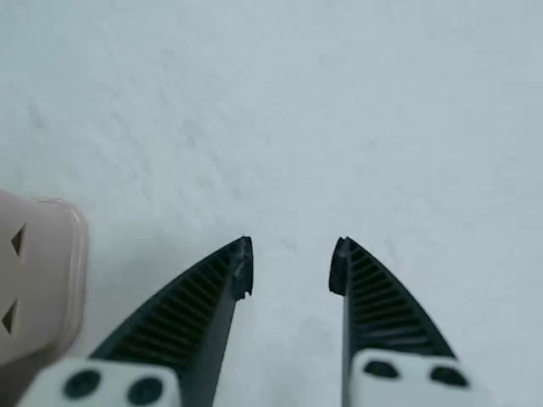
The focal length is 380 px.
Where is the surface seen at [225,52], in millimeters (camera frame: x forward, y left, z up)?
(219, 23, 83)

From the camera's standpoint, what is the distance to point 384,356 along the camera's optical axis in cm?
8.1

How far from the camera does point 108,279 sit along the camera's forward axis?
0.20 meters

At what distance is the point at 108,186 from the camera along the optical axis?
20.7 cm

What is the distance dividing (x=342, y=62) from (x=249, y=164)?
0.08 meters

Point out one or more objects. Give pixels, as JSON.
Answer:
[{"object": "basket", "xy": [33, 280]}]

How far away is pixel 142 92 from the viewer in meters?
0.21

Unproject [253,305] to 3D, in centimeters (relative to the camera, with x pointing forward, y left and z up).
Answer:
(19.3, 0.7, -5.4)

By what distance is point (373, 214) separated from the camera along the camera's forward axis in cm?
20.0

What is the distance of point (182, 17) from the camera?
22.4 centimetres

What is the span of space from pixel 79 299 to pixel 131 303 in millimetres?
27

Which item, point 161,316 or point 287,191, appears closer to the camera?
point 161,316

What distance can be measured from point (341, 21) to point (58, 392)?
0.22 m

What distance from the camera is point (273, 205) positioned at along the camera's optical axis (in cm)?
20.0

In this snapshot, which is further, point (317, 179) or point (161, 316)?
point (317, 179)

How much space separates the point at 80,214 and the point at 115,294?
0.05 metres

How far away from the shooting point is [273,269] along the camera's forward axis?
0.640 feet
